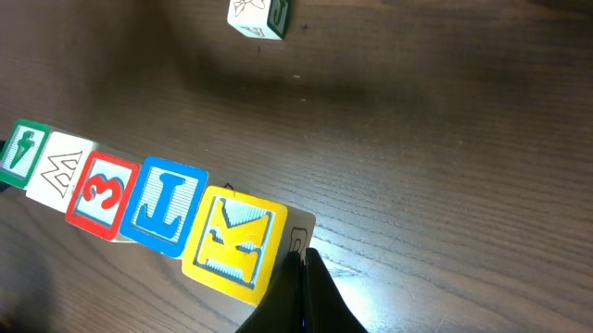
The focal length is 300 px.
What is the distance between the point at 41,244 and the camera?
312 millimetres

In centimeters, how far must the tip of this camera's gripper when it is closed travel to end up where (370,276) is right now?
12.7

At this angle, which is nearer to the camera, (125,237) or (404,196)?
(125,237)

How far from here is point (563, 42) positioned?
0.542 feet

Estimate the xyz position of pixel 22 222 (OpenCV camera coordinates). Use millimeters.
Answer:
(-292, 61, 320)

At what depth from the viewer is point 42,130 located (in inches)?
5.77

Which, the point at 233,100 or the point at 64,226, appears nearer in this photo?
the point at 233,100

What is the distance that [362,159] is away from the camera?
202 mm

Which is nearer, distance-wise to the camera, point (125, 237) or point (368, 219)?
point (125, 237)

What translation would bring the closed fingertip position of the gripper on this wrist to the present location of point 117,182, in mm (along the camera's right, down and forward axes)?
(-69, -28, 23)

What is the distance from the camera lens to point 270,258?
3.27 inches

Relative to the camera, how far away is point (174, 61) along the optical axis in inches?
9.75

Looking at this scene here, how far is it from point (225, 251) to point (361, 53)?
0.16m

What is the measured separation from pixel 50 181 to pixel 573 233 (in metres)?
0.27

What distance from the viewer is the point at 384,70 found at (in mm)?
196

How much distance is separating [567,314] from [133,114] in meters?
0.34

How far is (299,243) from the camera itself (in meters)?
0.10

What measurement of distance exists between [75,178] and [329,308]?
0.13m

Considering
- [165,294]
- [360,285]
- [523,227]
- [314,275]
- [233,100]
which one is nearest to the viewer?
[314,275]

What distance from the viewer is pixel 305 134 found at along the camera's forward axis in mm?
214

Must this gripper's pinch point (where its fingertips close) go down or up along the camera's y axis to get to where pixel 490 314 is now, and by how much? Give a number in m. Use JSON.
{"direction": "down", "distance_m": 0.056}

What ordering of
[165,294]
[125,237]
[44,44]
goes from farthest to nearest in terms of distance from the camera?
1. [44,44]
2. [165,294]
3. [125,237]

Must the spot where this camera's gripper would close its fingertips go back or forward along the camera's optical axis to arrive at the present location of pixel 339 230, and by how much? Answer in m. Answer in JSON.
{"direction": "forward", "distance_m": 0.114}

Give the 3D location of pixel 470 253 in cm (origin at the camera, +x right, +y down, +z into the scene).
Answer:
(10.9, 5.5, 18.4)

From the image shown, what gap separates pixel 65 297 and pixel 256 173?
0.25 meters

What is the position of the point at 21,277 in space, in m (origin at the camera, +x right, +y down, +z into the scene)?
(-0.296, 0.122, 0.324)

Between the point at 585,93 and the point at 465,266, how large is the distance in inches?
4.61
